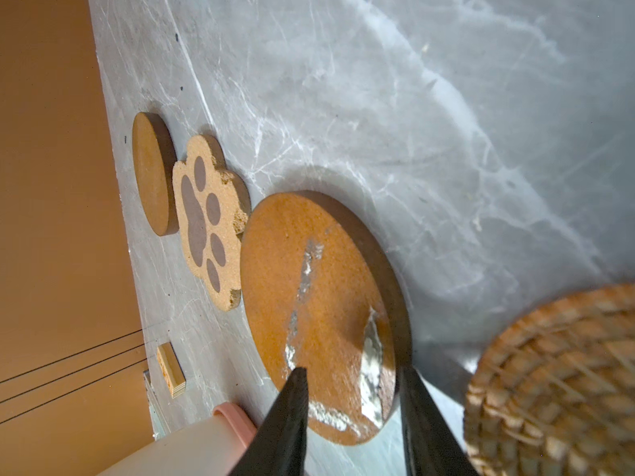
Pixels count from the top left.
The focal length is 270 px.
[request] The gripper must shift which way to line up with the smeared disc located at column 315, row 285, left or right?
[reply] left
[request] how far do I still have to push forward to be even with the smeared disc located at column 315, row 285
[reply] 2.9 cm
[request] Determine the vertical component, in the gripper camera image, of the smeared disc located at column 315, row 285's offset from the gripper's pointing line.
[reply] up by 1.6 cm
